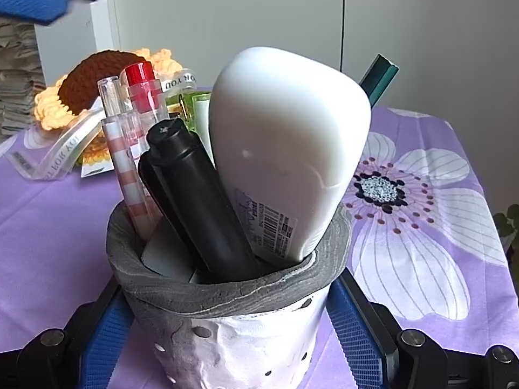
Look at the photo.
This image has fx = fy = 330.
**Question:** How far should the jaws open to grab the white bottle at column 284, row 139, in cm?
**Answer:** The white bottle at column 284, row 139: about 2.6 cm.

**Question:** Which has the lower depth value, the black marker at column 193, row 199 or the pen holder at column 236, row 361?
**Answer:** I'd say the black marker.

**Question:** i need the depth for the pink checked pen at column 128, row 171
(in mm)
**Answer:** 88 mm or so.

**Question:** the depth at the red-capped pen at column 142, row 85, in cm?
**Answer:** Maybe 8.8 cm.

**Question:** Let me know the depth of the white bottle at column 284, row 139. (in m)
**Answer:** I'd estimate 0.051 m.

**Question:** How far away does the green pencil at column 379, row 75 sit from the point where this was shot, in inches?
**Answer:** Roughly 3.0 in from the viewpoint.

